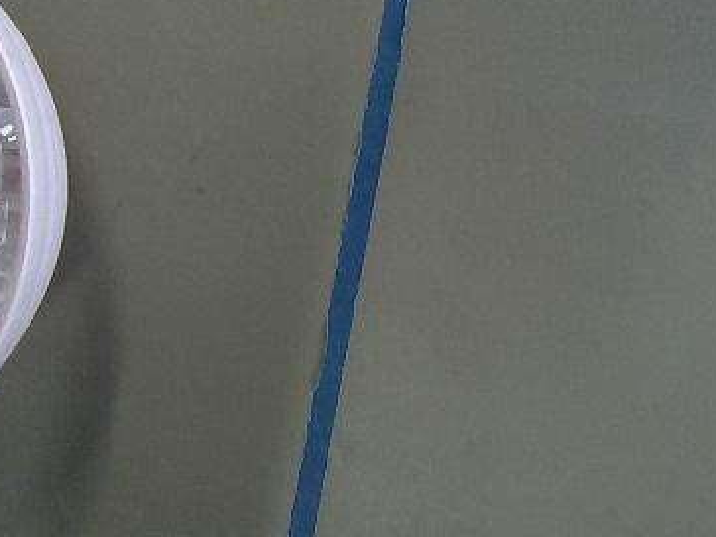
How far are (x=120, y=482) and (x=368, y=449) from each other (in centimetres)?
9.8

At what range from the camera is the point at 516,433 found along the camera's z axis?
35.1cm

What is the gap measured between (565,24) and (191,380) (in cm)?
19.8

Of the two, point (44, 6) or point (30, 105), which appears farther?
point (44, 6)

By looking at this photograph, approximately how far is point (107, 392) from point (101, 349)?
0.67 inches

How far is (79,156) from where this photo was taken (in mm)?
356

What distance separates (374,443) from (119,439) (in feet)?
0.33

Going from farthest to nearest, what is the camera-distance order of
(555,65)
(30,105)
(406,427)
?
(406,427), (555,65), (30,105)

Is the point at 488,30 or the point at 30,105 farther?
the point at 488,30

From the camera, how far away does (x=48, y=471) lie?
1.220 ft

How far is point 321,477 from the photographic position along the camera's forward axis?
0.36 metres

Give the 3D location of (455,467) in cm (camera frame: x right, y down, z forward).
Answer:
(3.8, 7.6, 35.5)

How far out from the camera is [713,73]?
1.074ft

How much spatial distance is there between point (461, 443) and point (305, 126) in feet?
0.44

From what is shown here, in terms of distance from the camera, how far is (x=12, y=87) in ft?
0.86

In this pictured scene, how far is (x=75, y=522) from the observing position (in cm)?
37.3

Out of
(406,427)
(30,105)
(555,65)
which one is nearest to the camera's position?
(30,105)

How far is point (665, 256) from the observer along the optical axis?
0.34m

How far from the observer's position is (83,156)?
356 millimetres

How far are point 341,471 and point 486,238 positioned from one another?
10.6 centimetres

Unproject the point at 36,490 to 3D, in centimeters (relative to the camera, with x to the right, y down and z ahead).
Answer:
(-12.6, 8.7, 37.3)

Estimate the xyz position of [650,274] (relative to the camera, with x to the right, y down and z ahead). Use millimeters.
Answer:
(110, 2, 339)

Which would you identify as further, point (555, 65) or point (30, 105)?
point (555, 65)
